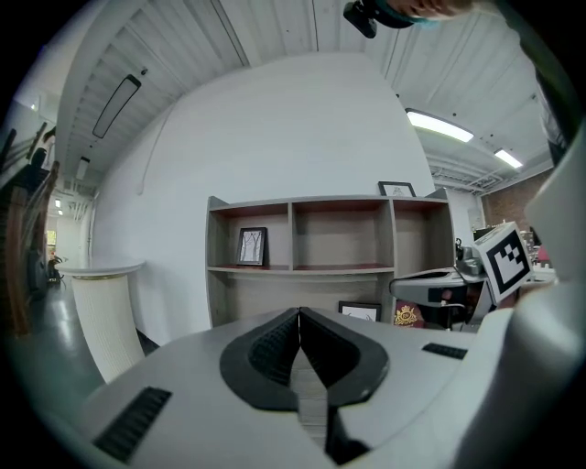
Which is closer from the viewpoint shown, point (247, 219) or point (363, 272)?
point (363, 272)

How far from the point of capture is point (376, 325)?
69mm

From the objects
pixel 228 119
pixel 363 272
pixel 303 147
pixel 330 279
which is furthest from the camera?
pixel 228 119

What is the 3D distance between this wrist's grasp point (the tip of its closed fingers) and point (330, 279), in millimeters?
412

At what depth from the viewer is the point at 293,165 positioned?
55.7 cm

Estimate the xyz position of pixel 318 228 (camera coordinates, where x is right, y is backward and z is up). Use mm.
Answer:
(87, -519, 29)

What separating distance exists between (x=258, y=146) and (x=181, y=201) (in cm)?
53.5

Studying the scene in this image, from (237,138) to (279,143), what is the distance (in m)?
0.260

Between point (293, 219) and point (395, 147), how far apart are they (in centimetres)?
59.4

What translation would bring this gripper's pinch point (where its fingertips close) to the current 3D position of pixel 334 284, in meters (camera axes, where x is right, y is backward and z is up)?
(0.138, -0.378, -0.126)

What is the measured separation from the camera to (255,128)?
617 mm

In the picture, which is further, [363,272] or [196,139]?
[196,139]

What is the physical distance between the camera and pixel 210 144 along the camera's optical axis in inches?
26.05

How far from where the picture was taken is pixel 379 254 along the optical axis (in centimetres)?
44.6

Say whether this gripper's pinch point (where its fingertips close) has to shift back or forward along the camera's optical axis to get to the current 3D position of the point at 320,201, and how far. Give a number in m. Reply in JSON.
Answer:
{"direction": "forward", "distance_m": 0.290}

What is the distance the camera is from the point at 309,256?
1.687 feet

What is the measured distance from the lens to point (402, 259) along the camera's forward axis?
0.454 m

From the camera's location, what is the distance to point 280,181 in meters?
0.558

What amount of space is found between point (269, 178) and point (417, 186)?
64.6 cm

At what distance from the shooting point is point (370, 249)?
0.480m

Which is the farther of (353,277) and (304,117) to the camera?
(304,117)

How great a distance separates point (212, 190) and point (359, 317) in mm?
851

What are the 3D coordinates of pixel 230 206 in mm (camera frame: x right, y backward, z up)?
(-221, -440, 101)

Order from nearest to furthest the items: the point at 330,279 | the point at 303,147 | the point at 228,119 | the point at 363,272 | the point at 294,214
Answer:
the point at 363,272 < the point at 294,214 < the point at 330,279 < the point at 303,147 < the point at 228,119

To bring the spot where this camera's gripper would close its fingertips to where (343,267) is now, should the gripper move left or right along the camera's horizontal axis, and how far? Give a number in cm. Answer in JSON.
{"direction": "right", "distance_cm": 15.1}

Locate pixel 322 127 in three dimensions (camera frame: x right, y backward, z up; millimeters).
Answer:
(131, -553, 518)

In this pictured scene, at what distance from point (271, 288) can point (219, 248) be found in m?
0.259
